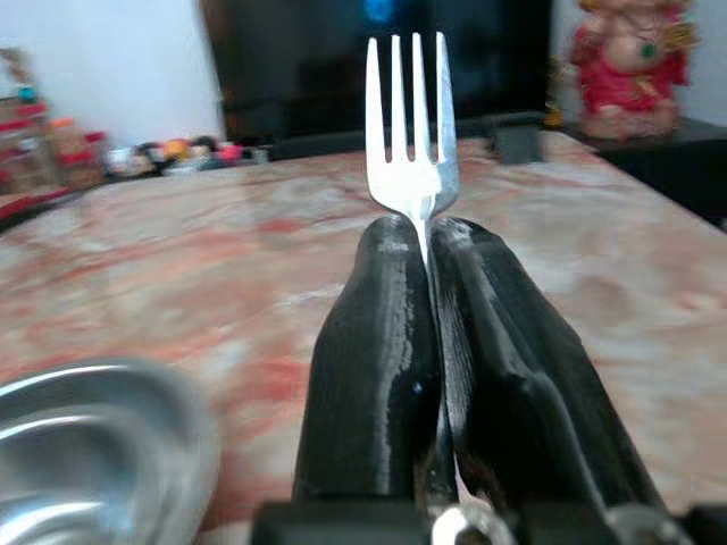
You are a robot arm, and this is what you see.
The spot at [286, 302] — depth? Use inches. 14.1 inches from the camera.
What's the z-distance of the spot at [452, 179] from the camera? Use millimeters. 114 millimeters from the camera.
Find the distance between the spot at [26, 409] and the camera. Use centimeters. Looks like 21.4 centimeters.
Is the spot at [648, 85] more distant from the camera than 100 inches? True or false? False.
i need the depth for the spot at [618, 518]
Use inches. Approximately 2.2 inches.
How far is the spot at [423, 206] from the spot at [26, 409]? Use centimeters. They're about 21.6 centimeters apart.
